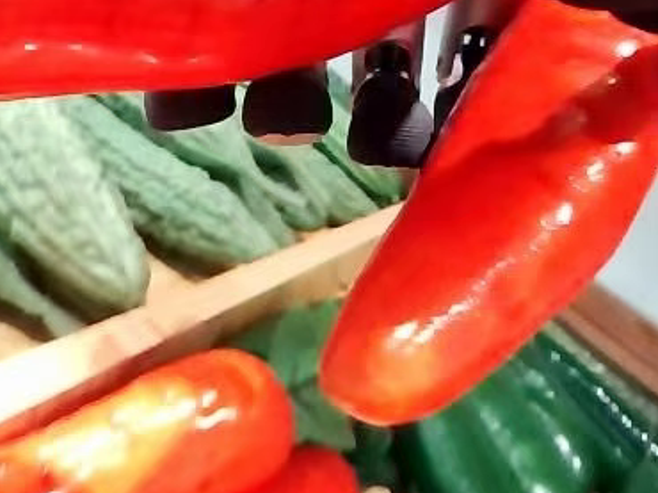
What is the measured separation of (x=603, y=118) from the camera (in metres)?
0.091

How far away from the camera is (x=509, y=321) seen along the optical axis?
85 millimetres

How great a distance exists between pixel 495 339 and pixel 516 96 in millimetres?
44

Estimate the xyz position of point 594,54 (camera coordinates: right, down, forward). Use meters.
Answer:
(0.049, -0.036, 0.095)

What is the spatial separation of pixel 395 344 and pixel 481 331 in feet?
0.045

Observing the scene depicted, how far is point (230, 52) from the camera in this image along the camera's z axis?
0.072 metres

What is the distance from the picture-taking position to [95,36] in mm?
62

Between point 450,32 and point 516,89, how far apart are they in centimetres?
5.4

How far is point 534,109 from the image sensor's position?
9.4cm

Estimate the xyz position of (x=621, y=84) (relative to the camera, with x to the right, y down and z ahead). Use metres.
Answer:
(0.053, -0.029, 0.093)

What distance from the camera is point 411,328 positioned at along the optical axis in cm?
8.2

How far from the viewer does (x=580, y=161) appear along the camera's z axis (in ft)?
0.290

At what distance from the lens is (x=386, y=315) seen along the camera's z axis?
0.084 m

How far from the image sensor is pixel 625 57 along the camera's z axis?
0.094 meters

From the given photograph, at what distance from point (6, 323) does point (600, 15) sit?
0.850 feet

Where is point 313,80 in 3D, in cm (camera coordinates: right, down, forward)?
(-0.3, -3.8, 11.9)

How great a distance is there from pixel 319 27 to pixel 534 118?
0.138ft
